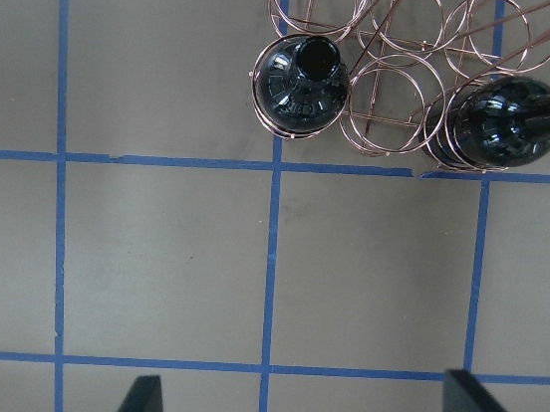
Q1. Estimate depth: the wine basket at pixel (408, 68). Give it in centimetres. Round it.
A1. Approx. 51 centimetres

Q2. What's the distance to the racked bottle at pixel (296, 99) from the camera position in centimetres? Round it.
A2. Approx. 34 centimetres

Q3. At what distance from the camera does the point at (432, 122) appear in centimetres? Round it.
A3. Approx. 45 centimetres

